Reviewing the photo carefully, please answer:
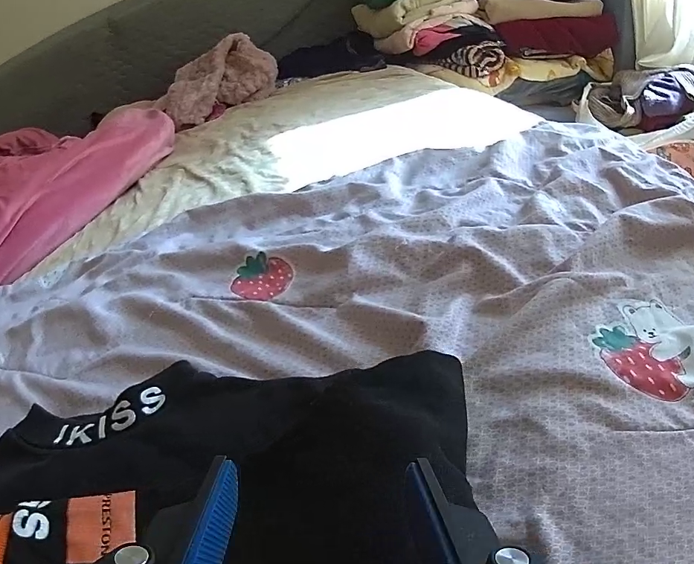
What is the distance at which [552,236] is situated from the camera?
1.173ft

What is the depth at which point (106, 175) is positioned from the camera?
0.861m

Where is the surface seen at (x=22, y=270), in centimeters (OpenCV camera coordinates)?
(-59.1, -4.6, 68.9)

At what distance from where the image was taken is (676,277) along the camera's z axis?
0.962 ft

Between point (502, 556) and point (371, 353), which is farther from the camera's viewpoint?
point (371, 353)

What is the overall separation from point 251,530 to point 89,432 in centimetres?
15.9

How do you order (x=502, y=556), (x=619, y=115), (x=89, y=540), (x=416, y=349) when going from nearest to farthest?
(x=502, y=556), (x=89, y=540), (x=416, y=349), (x=619, y=115)

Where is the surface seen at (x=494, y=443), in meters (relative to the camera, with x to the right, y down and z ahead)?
(0.077, 0.081, 0.217)

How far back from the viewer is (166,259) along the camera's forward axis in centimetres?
45.0

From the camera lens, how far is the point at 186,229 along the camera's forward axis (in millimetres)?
522

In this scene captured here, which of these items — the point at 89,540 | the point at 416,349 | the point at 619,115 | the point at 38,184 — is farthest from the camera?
the point at 619,115

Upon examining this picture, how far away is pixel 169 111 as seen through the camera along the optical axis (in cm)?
138.3

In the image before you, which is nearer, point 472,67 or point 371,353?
point 371,353

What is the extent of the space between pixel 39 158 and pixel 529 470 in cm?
111.6

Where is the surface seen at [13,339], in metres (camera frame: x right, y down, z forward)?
(-0.363, 0.048, 0.399)

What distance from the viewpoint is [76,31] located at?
1546mm

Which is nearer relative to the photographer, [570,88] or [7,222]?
[7,222]

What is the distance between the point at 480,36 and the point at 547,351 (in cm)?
147.5

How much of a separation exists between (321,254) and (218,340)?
0.372ft

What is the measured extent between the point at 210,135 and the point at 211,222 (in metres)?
0.756

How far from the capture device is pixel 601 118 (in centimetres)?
121.2

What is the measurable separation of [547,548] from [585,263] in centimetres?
21.8

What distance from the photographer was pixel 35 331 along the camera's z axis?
0.395 meters
